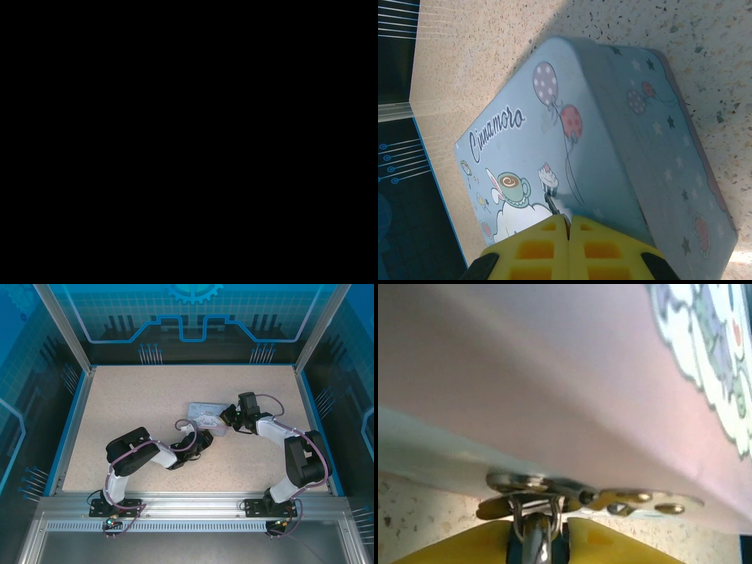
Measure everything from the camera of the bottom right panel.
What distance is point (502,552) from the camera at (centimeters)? Roughly 7.5 cm
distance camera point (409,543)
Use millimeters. Roughly 98 mm
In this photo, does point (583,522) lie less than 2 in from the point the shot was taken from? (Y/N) N
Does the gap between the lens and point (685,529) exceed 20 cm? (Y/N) Y
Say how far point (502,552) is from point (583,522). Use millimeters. Roughly 21 mm
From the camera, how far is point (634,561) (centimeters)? Roughly 7.3 cm
